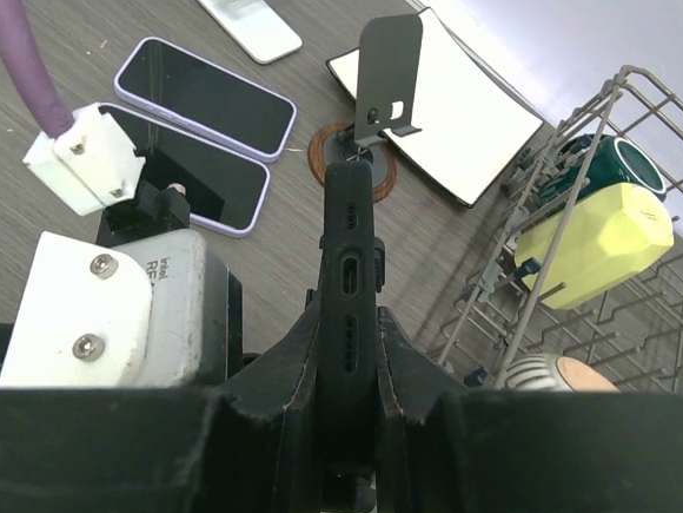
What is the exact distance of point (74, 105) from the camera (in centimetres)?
38.0

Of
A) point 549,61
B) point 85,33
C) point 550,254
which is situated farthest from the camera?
point 549,61

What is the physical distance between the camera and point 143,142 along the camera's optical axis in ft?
1.237

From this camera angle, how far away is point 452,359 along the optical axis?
1.356 ft

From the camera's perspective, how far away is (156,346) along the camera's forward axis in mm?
95

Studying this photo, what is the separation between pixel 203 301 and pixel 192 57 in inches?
15.53

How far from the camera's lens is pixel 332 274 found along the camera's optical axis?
10.5 centimetres

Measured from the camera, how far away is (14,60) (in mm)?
92

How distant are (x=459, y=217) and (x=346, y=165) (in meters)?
0.387

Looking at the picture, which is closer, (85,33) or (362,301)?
(362,301)

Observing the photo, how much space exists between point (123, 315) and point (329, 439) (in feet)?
0.161

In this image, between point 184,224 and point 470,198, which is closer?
point 184,224

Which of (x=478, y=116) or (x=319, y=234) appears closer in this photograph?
(x=319, y=234)

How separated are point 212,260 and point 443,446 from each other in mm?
88

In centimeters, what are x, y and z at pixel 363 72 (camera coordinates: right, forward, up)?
(1.7, 36.1, 14.3)

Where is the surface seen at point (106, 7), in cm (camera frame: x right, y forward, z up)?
(-21.6, 43.2, 22.9)

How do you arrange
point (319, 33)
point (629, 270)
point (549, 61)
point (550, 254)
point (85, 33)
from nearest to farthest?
point (550, 254) → point (629, 270) → point (85, 33) → point (319, 33) → point (549, 61)

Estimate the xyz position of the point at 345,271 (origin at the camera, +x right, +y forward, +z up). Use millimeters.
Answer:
(1, 107, -4)

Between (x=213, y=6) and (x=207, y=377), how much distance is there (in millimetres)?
475

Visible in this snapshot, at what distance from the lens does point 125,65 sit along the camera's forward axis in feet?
1.314

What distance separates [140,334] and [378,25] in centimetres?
32.2

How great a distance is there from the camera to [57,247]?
10.9cm

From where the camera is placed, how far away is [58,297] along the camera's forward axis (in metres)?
0.102
